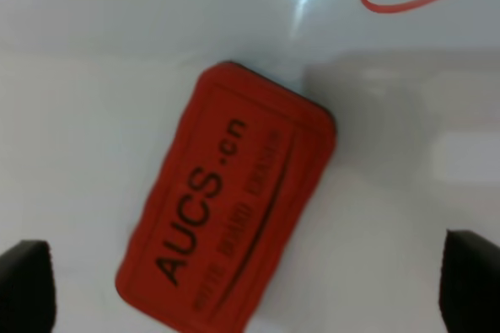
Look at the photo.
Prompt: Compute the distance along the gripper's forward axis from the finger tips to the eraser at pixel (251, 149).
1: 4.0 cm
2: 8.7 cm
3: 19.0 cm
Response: 2

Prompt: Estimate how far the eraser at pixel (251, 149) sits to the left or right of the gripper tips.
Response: right 0.8 cm

